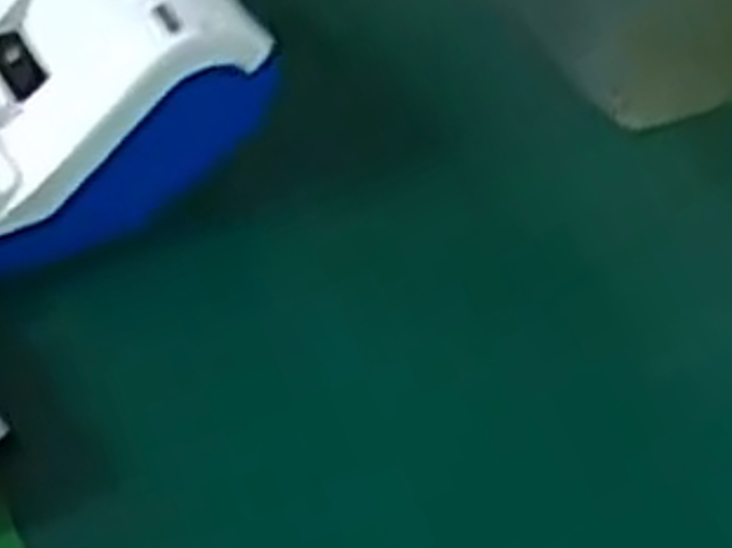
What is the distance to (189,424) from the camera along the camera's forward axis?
0.47 m

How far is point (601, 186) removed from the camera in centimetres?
48.9

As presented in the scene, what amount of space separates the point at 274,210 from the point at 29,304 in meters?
0.07

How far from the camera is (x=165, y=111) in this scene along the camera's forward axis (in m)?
0.42

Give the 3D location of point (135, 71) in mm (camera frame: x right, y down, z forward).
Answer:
(-57, -51, 414)

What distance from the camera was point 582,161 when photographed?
1.592 feet

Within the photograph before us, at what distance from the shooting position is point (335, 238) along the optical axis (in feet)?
1.50

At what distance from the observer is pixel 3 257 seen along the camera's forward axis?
0.42 m

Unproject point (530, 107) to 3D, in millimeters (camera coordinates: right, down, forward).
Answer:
(47, -48, 485)

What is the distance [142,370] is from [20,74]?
8.8 centimetres

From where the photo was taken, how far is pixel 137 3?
41.8 cm

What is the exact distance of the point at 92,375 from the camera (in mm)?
455

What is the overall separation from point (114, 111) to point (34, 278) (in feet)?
0.17

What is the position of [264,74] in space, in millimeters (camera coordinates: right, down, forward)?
(-26, -51, 429)

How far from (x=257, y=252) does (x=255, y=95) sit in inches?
1.76

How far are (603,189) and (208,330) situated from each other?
0.401 feet

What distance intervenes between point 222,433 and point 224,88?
103mm

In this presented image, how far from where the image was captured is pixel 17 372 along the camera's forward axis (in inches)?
17.67
